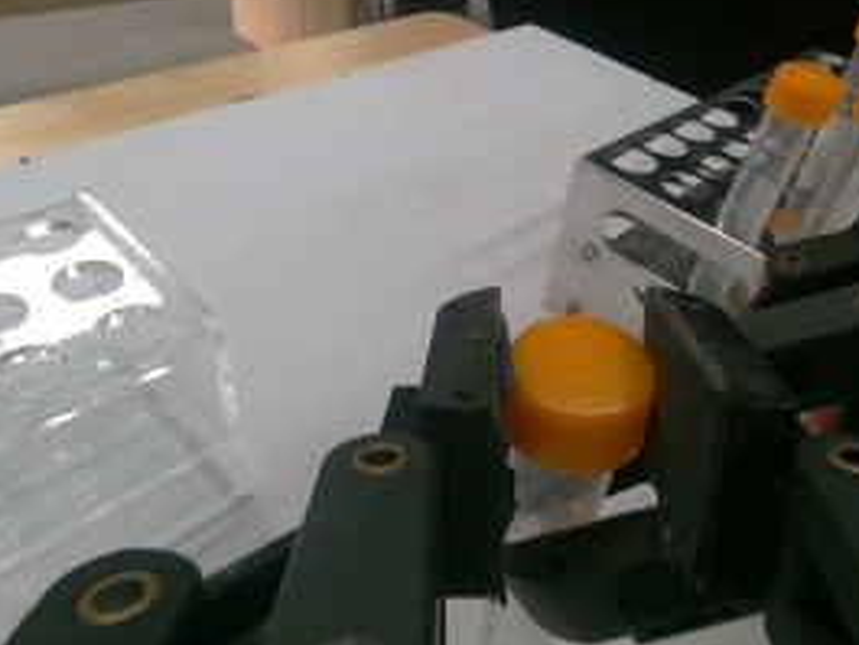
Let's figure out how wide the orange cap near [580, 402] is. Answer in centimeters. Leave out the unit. 1.7
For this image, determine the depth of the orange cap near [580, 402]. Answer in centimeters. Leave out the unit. 9.1
